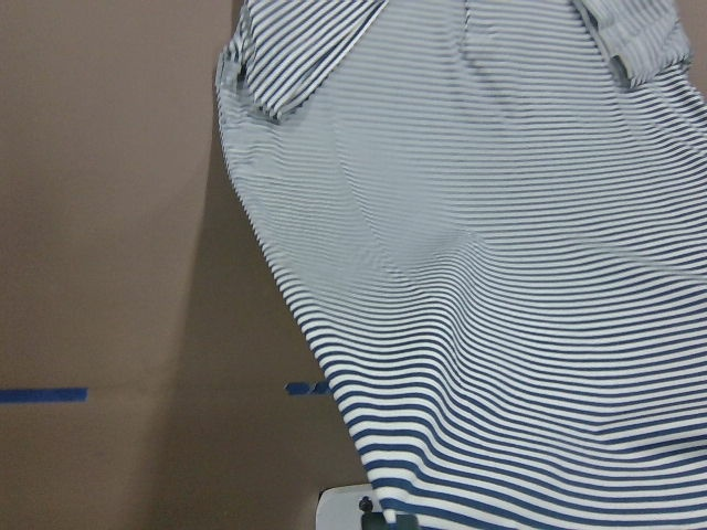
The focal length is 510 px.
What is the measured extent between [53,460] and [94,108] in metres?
0.27

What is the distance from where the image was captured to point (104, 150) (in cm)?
39.9

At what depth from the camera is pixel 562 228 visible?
46.9 cm

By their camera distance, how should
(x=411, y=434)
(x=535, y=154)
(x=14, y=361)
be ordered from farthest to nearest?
(x=535, y=154)
(x=14, y=361)
(x=411, y=434)

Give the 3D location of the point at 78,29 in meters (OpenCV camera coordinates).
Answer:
(-0.213, -0.185, 0.396)

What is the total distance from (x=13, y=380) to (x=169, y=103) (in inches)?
9.59

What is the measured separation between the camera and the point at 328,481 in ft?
1.45

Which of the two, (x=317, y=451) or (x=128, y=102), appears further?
(x=317, y=451)

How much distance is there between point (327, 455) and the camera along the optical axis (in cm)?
44.0

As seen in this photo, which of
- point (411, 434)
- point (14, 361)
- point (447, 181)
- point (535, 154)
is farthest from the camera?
point (535, 154)

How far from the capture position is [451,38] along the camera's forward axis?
1.595 ft

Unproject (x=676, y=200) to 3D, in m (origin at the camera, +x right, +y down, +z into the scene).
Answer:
(0.318, -0.067, 0.506)

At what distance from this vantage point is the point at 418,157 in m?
0.46

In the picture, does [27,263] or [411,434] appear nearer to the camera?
[411,434]

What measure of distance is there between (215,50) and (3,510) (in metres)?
0.39

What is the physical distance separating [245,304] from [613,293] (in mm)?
306

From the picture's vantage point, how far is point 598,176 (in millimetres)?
504

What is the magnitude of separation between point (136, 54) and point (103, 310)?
0.669 ft

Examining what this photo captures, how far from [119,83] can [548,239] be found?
381 mm

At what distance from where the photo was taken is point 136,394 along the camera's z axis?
40.4 cm

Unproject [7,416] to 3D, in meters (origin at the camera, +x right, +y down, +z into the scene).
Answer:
(-0.260, 0.112, 0.383)

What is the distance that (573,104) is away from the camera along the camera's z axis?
0.52 meters

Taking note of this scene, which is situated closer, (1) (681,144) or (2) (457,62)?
(2) (457,62)
